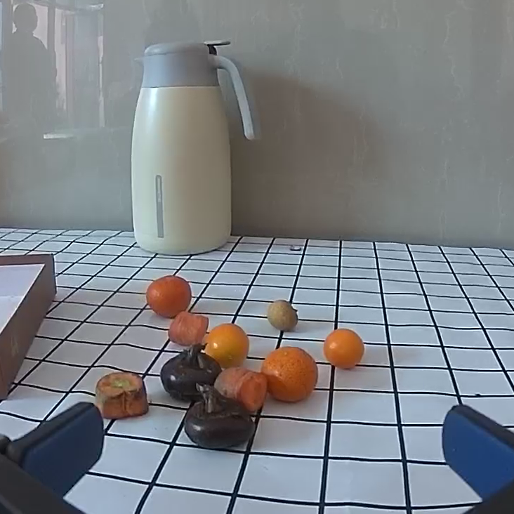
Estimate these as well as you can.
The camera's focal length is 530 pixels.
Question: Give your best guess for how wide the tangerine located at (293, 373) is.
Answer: Approx. 3.6 centimeters.

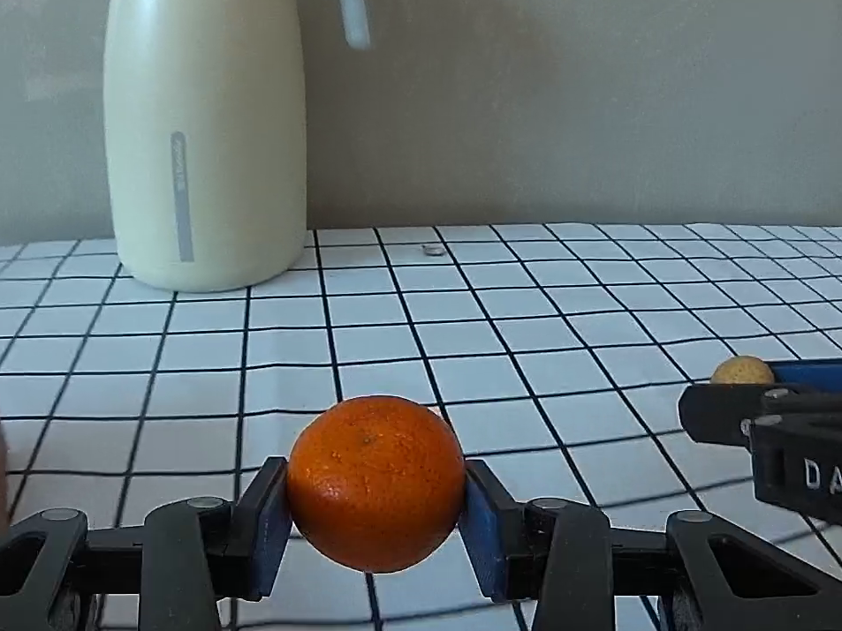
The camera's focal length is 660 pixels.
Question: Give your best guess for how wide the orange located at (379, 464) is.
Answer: Approx. 3.7 centimeters.

